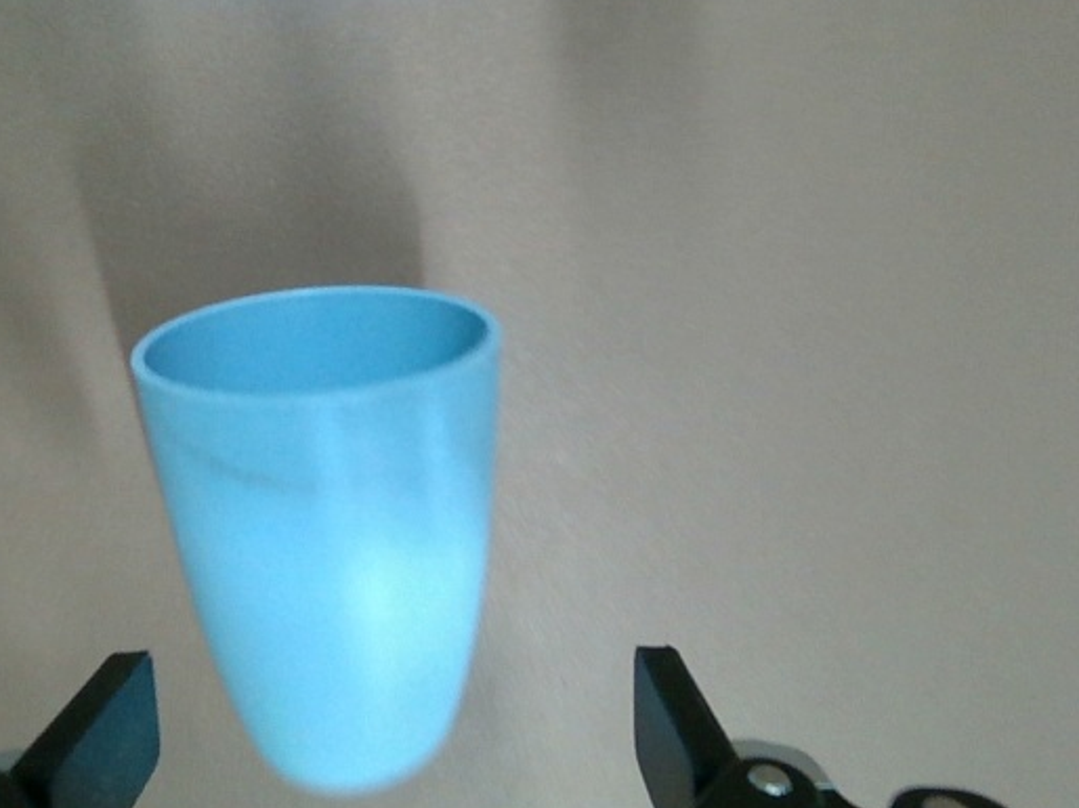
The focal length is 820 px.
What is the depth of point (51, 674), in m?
0.23
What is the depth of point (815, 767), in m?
0.28
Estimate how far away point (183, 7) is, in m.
0.20
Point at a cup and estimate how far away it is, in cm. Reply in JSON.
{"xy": [322, 420], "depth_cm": 13.9}
